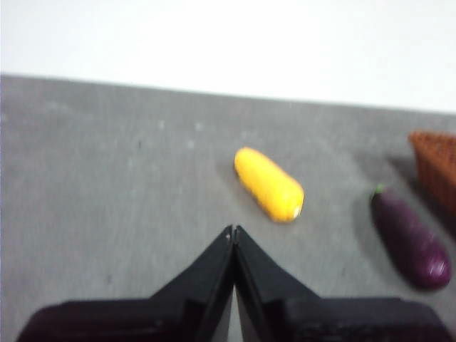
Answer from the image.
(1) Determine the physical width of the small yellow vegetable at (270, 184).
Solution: About 2.0 inches.
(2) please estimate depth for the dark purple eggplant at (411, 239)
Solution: About 12.9 inches.
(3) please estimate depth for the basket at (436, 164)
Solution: About 17.3 inches.
